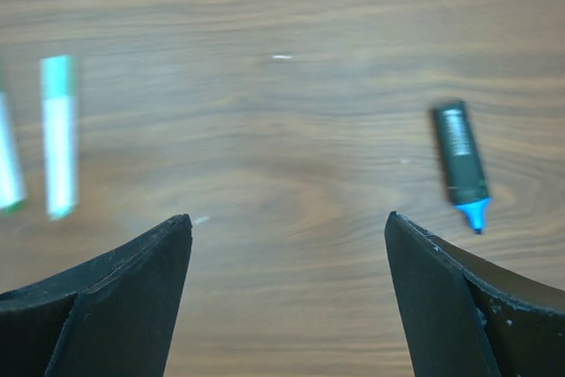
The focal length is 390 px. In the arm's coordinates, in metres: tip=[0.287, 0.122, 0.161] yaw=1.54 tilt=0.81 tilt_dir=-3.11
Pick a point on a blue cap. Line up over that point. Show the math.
Blue cap: pixel (475, 209)
Where the gripper would land: (301, 185)
Error right in the image ≈ 0.126 m
Error up in the image ≈ -0.016 m
Image right, in the arm's axes = (cos(yaw), sin(yaw)) = (cos(1.54), sin(1.54)) = (0.031, 1.000)
Image up, in the arm's axes = (-sin(yaw), cos(yaw)) = (-1.000, 0.031)
Move = error right * image right + error up * image up = 0.126 * (0.031, 1.000) + (-0.016) * (-1.000, 0.031) = (0.020, 0.126) m
Target = tip + move = (0.287, 0.122) + (0.020, 0.126) = (0.307, 0.248) m
Length of the move = sqrt(0.020^2 + 0.126^2) = 0.128 m
Lined up before moving (within 0.02 m)? 0.128 >= 0.02, so no
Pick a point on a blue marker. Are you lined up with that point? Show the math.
Blue marker: pixel (466, 180)
Where the gripper would land: (301, 185)
Error right in the image ≈ 0.118 m
Error up in the image ≈ 0.006 m
Image right, in the arm's axes = (cos(yaw), sin(yaw)) = (cos(1.54), sin(1.54)) = (0.031, 1.000)
Image up, in the arm's axes = (-sin(yaw), cos(yaw)) = (-1.000, 0.031)
Move = error right * image right + error up * image up = 0.118 * (0.031, 1.000) + 0.006 * (-1.000, 0.031) = (-0.002, 0.118) m
Target = tip + move = (0.287, 0.122) + (-0.002, 0.118) = (0.285, 0.240) m
Length of the move = sqrt((-0.002)^2 + 0.118^2) = 0.118 m
Lined up (within 0.02 m)? 0.118 >= 0.02, so no
